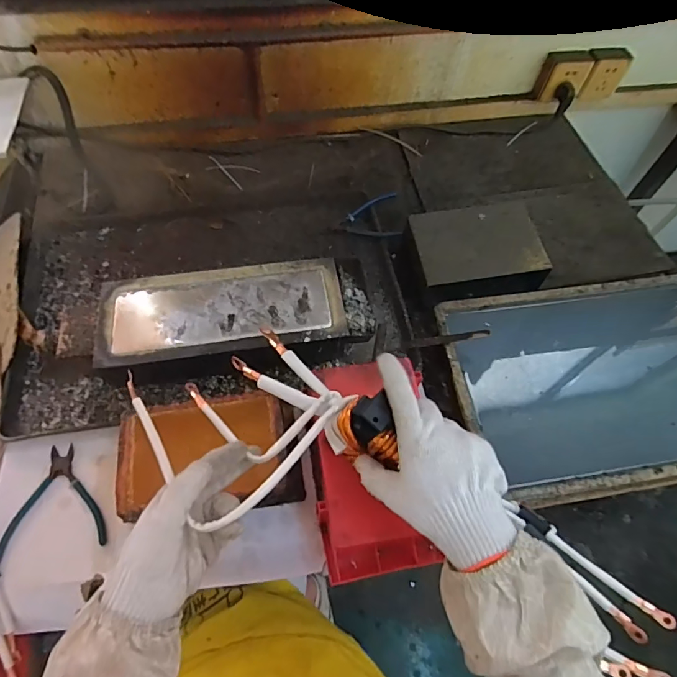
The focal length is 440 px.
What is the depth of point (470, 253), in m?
0.709
